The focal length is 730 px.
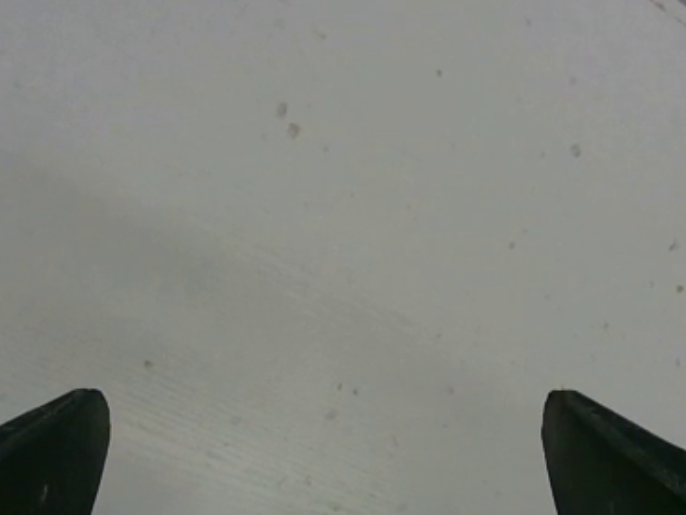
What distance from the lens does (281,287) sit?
33.5 centimetres

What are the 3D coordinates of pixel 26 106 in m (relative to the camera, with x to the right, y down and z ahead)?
(-0.131, -0.062, 0.309)

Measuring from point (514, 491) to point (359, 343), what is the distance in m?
0.113

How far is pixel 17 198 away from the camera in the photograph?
0.974 feet

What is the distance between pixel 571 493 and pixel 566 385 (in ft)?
0.903

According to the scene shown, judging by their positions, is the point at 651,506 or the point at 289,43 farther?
the point at 289,43

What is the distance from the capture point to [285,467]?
1.026 feet

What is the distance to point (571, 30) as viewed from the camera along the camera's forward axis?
46.3cm

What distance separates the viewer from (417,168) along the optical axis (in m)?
0.385

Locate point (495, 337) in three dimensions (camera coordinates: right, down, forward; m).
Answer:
(0.080, 0.042, 0.378)

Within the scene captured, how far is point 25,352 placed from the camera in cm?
28.2

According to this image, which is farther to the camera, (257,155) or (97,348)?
(257,155)

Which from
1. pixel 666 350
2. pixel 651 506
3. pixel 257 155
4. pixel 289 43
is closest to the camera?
pixel 651 506

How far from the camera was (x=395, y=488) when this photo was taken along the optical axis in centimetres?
33.2

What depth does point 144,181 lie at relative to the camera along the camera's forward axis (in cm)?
32.1

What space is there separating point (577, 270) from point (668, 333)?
3.01 inches

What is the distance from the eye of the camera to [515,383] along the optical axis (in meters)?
0.377

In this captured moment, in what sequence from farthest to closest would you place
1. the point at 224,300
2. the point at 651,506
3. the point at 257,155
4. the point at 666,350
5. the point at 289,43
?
the point at 666,350
the point at 289,43
the point at 257,155
the point at 224,300
the point at 651,506

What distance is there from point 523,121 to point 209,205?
19.7cm

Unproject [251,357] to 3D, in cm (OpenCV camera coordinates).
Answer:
(-4.0, 4.5, 32.0)

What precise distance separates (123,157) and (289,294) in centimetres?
9.4

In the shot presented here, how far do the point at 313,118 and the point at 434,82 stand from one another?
0.261 ft

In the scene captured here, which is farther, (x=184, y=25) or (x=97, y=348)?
(x=184, y=25)
